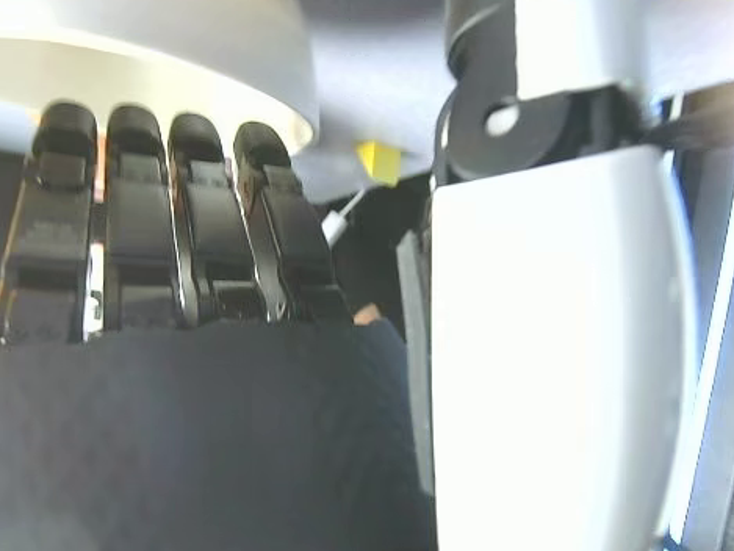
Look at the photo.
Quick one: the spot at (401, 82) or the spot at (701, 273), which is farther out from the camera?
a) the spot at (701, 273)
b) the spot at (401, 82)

a)

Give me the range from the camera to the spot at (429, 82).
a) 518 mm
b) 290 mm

b)

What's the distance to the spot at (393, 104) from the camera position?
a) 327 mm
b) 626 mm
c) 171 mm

a)

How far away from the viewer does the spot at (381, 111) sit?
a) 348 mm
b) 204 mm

a)

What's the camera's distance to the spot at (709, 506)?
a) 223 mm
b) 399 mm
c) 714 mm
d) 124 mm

b)

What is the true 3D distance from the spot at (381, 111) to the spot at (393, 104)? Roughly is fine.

22 mm.

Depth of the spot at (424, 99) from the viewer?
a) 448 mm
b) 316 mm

b)

